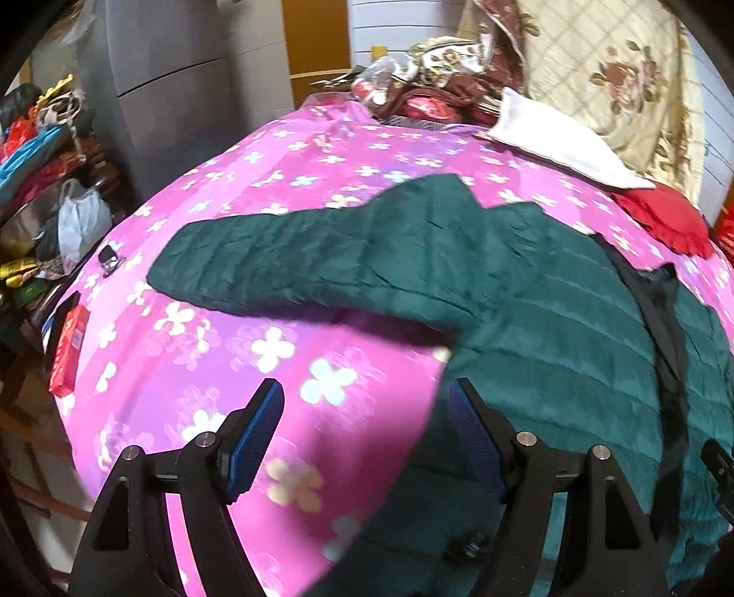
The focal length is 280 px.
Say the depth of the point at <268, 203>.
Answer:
I'd say 37 cm.
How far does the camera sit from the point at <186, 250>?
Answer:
Looks like 28 cm.
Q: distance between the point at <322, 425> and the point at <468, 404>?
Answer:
My estimate is 12 cm.
